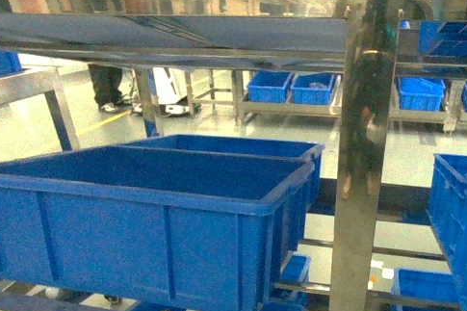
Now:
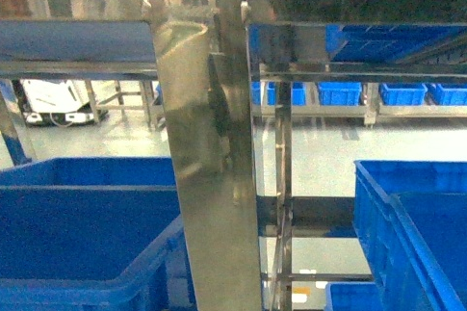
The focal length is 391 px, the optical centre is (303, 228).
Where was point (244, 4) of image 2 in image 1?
[400, 10]
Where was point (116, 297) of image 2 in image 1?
[260, 210]
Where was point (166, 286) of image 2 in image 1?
[283, 221]
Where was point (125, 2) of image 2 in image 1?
[336, 5]
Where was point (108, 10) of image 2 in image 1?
[326, 9]
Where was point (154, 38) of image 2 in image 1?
[347, 25]
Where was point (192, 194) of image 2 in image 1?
[349, 120]
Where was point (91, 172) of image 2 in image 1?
[204, 148]
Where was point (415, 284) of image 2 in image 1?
out of view
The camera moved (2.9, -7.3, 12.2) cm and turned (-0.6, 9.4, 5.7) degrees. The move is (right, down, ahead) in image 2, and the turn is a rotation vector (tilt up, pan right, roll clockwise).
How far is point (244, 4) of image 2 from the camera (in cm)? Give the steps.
Match in image 1: (400, 10)
Lens distortion: small
Corrected for the turn = (400, 10) rotated by (0.6, -9.4, -5.7) degrees = (313, 4)
Disparity in x = 313 - 244 = 69 px
Pixels from centre = 313 - 303 = 10 px
Depth = (focal length * move right - pixels from centre * move ahead) / disparity = (391 * 2.9 - 10 * 12.2) / 69 = (1133.9 - 122) / 69 = 1011.9 / 69 = 14.7 cm
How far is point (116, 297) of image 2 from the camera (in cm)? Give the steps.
Match in image 1: (260, 210)
Lens distortion: small
Corrected for the turn = (260, 210) rotated by (0.6, -9.4, -5.7) degrees = (191, 213)
Disparity in y = 213 - 297 = -84 px
Pixels from centre = 213 - 228 = -15 px
Depth = (focal length * move down - pixels from centre * move ahead) / disparity = (391 * (-7.3) - (-15) * 12.2) / (-84) = (-2854.3 - (-183)) / (-84) = -2671.3 / (-84) = 31.8 cm
